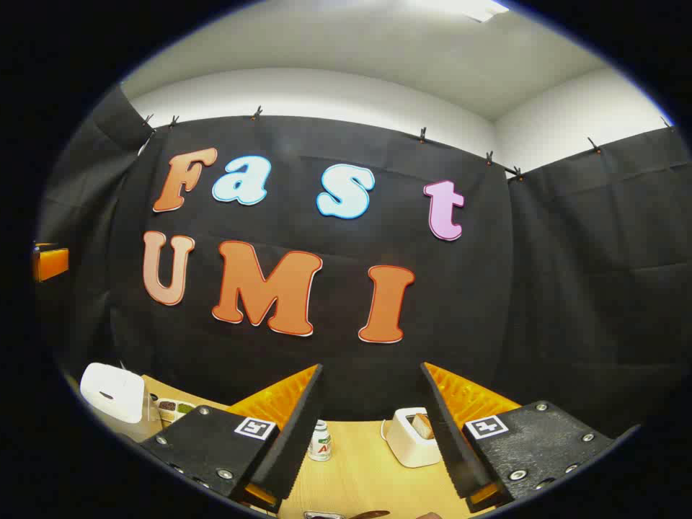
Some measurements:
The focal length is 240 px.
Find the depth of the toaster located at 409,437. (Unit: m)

The depth is 0.382 meters.

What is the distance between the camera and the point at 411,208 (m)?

Depth: 0.814 meters.

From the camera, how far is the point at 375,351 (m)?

I'd say 0.722 meters.

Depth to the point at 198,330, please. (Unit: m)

It's roughly 0.690 meters from the lens.

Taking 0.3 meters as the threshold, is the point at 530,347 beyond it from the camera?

yes

